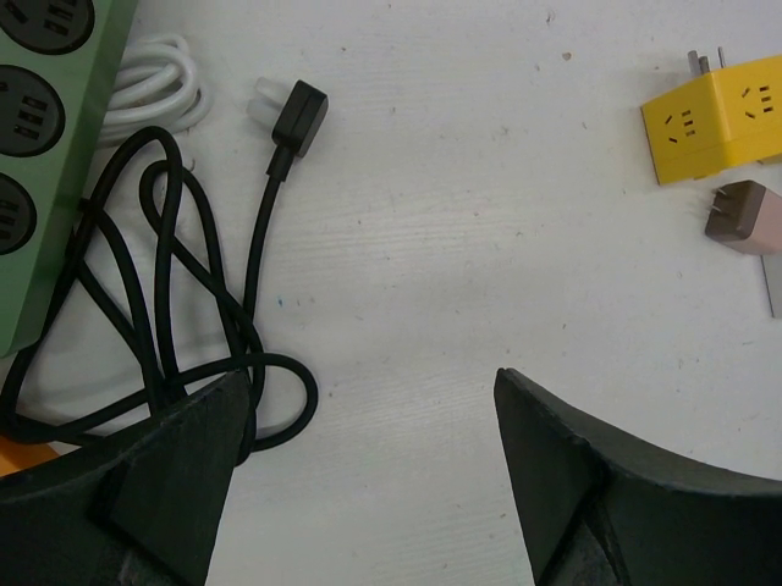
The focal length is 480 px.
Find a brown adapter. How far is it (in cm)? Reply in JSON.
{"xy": [745, 220], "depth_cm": 32.4}
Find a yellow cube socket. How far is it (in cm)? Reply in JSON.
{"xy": [717, 122], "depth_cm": 28.0}
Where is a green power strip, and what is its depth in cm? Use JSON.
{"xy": [61, 45], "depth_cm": 20.0}
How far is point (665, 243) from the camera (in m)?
0.341
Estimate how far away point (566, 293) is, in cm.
32.4
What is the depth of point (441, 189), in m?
0.301
